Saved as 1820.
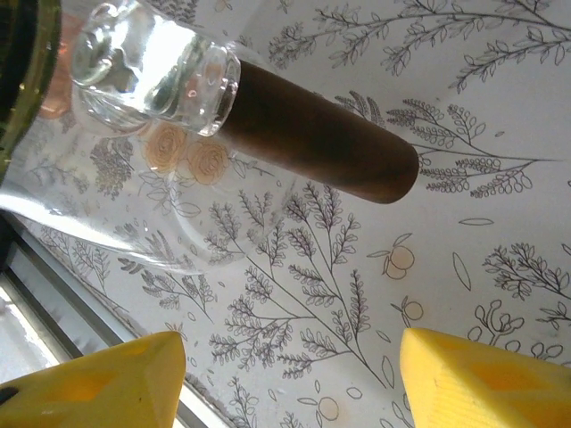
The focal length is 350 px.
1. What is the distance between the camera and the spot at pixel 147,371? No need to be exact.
As far as I can tell, the spot at pixel 147,371 is 0.07m from the camera.
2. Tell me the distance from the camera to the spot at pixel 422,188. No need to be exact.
The spot at pixel 422,188 lies at roughly 0.14m from the camera.
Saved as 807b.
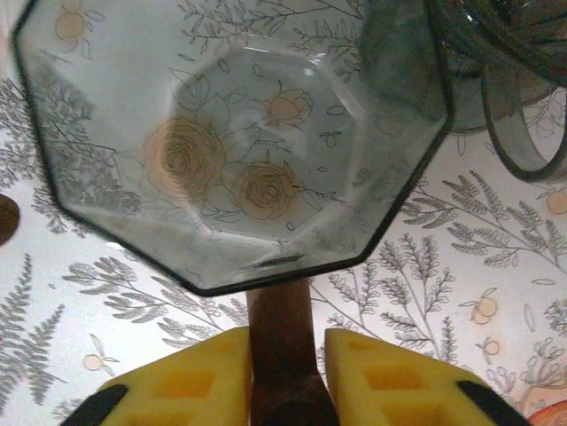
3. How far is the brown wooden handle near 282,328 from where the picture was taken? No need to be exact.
The distance from the camera to the brown wooden handle near 282,328 is 0.08m.
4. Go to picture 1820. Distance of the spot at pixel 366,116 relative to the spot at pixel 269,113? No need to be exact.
The real-world distance between the spot at pixel 269,113 and the spot at pixel 366,116 is approximately 0.09m.
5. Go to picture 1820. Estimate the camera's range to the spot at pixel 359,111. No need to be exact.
The camera is separated from the spot at pixel 359,111 by 0.16m.
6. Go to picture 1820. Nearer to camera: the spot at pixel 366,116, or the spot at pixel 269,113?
Between the spot at pixel 366,116 and the spot at pixel 269,113, the one that comes first in depth is the spot at pixel 269,113.
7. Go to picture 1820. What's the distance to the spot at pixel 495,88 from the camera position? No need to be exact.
The z-distance from the camera to the spot at pixel 495,88 is 0.13m.
